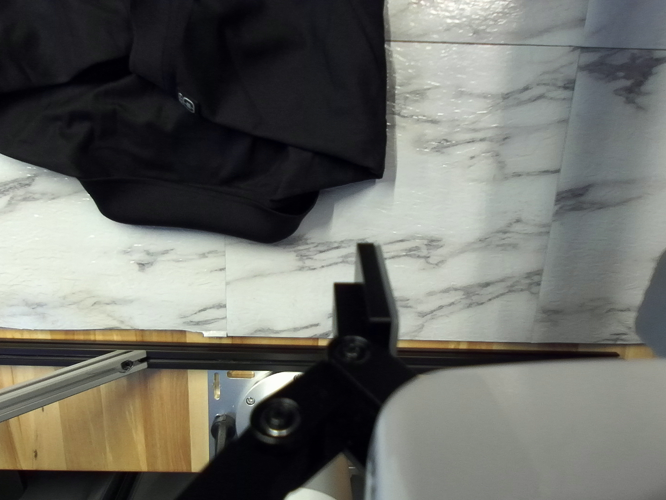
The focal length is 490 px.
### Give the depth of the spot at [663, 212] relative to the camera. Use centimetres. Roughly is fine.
approx. 47 cm

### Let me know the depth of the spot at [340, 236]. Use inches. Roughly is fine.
approx. 18 in

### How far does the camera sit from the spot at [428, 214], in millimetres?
approx. 457 mm

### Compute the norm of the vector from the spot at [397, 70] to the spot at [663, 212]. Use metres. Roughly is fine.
approx. 0.28 m

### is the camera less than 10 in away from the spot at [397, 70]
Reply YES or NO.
NO

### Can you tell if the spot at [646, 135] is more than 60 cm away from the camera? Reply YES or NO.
NO

